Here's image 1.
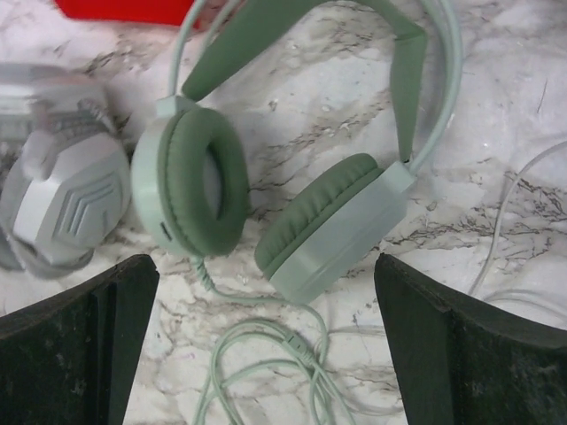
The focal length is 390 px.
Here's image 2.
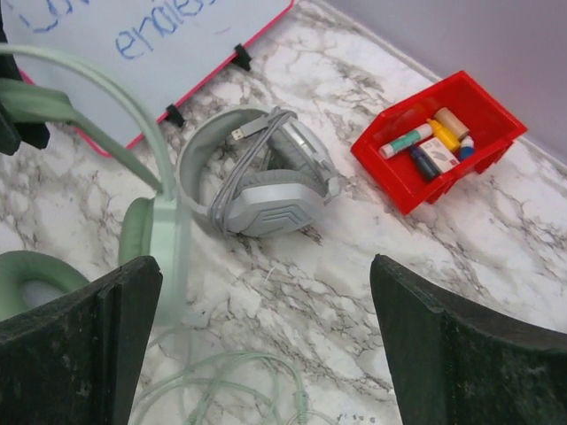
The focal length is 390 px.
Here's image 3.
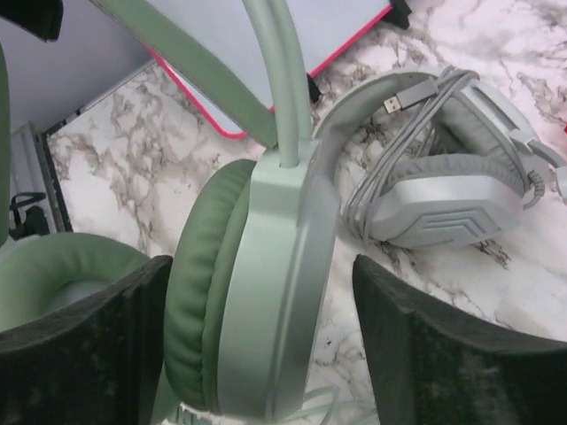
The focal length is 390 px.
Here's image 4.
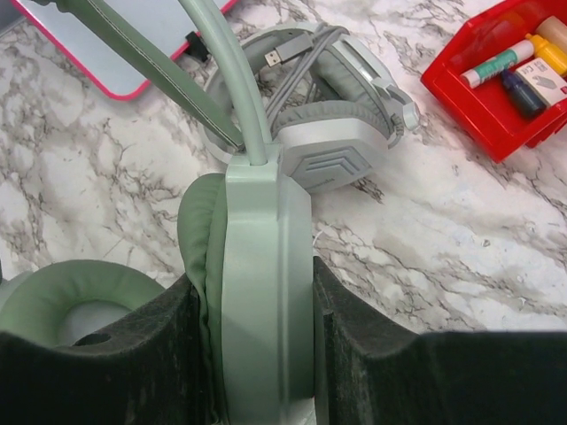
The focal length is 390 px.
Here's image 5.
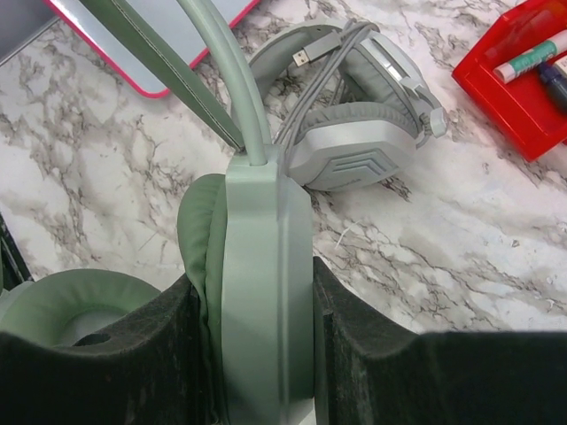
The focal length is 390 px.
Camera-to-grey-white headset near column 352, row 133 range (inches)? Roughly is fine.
12
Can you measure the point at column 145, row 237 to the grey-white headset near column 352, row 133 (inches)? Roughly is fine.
10
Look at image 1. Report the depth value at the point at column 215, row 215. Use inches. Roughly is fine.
10
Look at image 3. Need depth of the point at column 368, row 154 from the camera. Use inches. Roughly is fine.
17
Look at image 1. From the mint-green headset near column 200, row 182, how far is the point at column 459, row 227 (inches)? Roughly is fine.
7
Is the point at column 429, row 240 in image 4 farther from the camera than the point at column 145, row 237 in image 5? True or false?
False.
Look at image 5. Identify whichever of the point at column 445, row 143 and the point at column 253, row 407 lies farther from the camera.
point at column 445, row 143
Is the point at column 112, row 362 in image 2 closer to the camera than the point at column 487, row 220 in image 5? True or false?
True.
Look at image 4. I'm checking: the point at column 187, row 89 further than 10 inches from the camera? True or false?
False.
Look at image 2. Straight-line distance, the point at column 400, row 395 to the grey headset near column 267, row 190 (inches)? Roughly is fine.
13
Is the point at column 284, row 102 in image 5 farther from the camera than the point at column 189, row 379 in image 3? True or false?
True.
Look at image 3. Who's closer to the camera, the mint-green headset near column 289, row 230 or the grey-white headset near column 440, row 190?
mint-green headset
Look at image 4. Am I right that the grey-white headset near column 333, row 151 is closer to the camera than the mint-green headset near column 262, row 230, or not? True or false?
False.
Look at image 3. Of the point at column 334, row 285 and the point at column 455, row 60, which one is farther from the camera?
point at column 455, row 60
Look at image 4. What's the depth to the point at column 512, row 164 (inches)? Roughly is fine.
15
